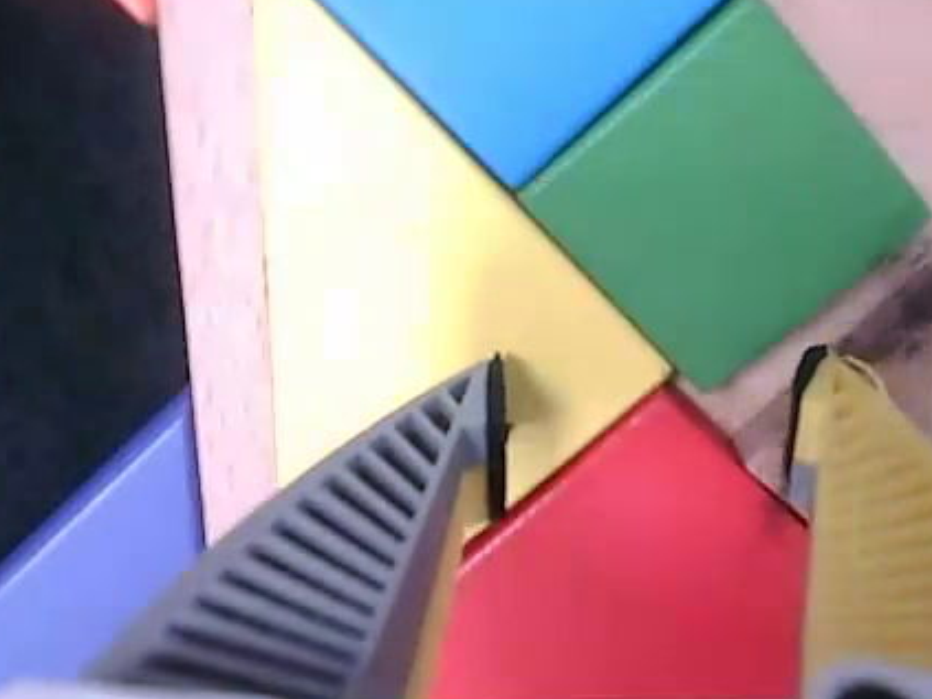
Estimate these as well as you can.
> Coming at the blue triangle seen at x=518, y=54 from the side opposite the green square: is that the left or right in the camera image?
left
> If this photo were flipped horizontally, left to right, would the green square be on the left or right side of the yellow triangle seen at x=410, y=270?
left
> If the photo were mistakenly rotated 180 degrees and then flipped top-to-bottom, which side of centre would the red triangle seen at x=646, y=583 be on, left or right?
left
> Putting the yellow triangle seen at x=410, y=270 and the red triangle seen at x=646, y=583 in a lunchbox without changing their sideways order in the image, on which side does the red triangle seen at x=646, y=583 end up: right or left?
right
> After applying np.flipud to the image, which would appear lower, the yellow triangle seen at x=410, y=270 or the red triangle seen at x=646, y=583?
the yellow triangle
